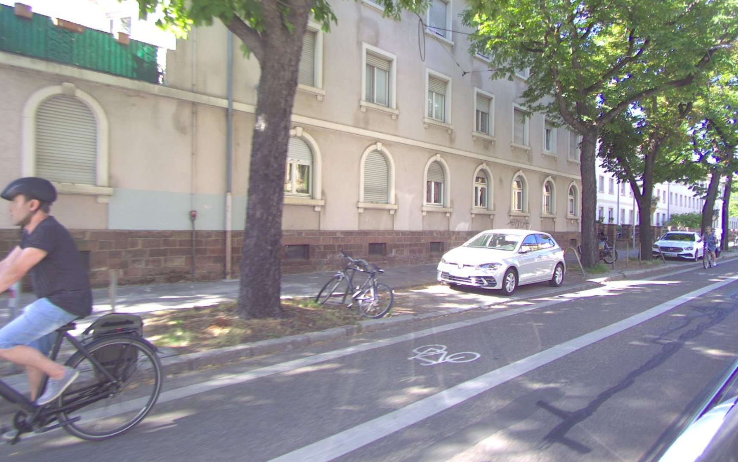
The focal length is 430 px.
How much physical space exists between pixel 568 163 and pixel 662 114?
5.59 metres

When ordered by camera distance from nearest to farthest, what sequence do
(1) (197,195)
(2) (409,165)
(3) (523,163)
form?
(1) (197,195)
(2) (409,165)
(3) (523,163)

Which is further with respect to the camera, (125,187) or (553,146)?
(553,146)

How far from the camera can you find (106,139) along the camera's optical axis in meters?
8.37

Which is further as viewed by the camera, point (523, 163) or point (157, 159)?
point (523, 163)

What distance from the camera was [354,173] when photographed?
42.5 ft

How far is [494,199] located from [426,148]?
474 cm

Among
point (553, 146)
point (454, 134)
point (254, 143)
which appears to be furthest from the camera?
point (553, 146)

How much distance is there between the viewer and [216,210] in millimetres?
10018

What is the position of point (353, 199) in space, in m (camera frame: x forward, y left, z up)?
(12.98, 0.47, 0.92)

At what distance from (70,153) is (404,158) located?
9536mm

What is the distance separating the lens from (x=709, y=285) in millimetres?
11935

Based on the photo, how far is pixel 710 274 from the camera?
15072 mm

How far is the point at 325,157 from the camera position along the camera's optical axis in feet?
40.1

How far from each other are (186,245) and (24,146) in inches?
135

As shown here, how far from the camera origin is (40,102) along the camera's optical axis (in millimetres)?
7620

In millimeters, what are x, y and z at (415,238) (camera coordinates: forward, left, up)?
(14878, -1594, -247)

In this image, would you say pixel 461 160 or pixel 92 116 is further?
pixel 461 160

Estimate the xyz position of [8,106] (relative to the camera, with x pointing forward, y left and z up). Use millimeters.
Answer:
(7289, 6406, 2126)

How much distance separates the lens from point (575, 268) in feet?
47.4

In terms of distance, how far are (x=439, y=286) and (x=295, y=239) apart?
397cm

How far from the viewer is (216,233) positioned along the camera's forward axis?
9977 mm

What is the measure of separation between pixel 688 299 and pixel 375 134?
8.77 meters
